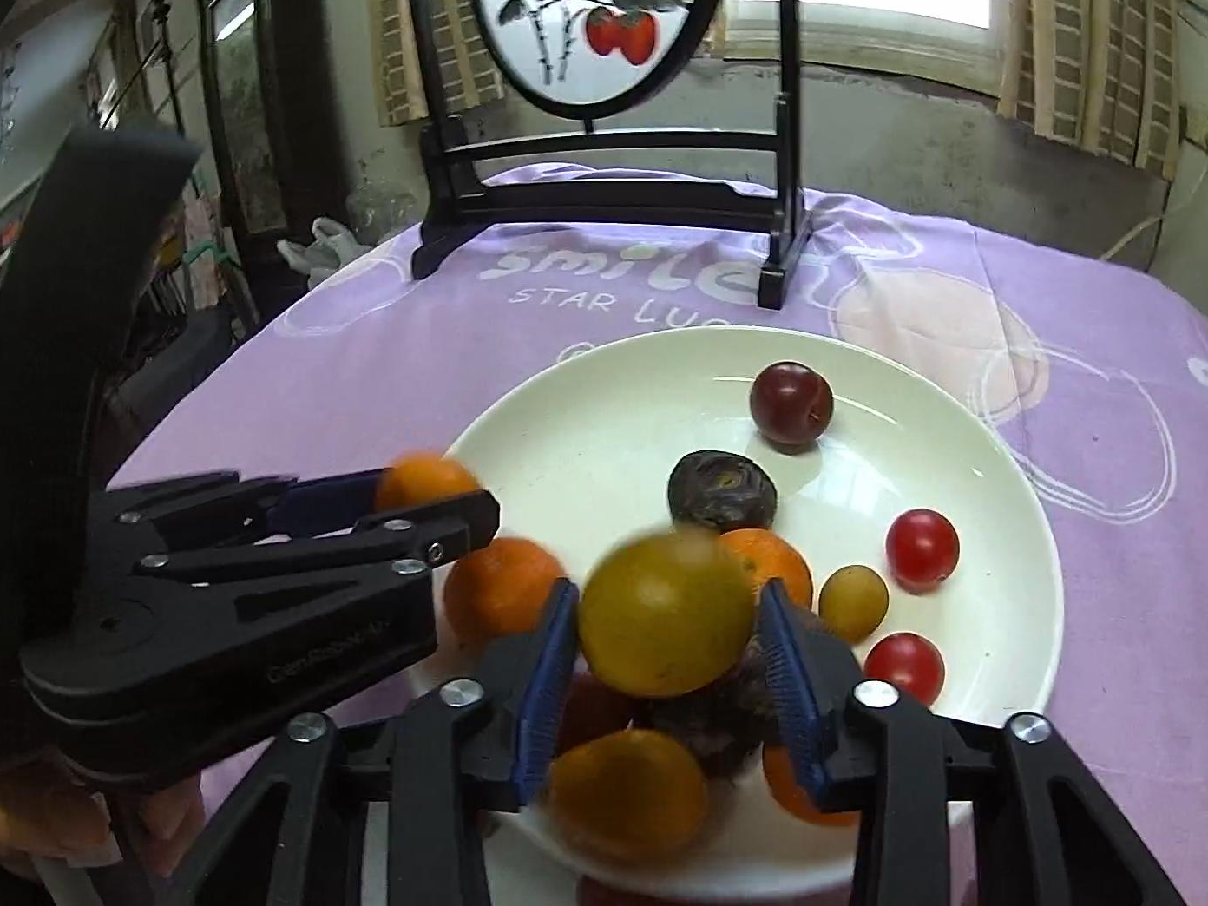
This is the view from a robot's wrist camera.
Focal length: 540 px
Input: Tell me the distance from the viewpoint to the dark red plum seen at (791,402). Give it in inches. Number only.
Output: 9.2
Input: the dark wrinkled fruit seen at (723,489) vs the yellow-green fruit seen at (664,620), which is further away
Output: dark wrinkled fruit
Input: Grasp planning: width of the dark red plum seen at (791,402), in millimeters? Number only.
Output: 40
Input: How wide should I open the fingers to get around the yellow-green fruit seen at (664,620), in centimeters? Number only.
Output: 3.9
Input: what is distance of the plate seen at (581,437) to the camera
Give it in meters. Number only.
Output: 0.258
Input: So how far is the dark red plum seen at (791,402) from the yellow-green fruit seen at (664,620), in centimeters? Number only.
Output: 15.7
